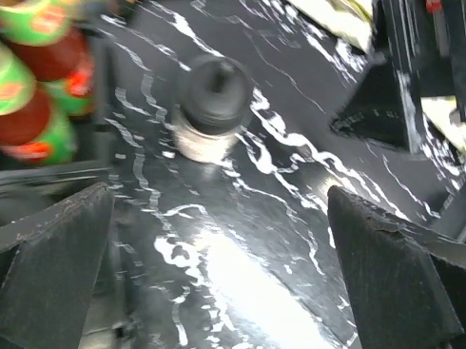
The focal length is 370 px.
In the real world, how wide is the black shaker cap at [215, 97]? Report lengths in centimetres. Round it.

about 6 cm

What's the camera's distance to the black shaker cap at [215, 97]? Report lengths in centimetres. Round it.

about 29 cm

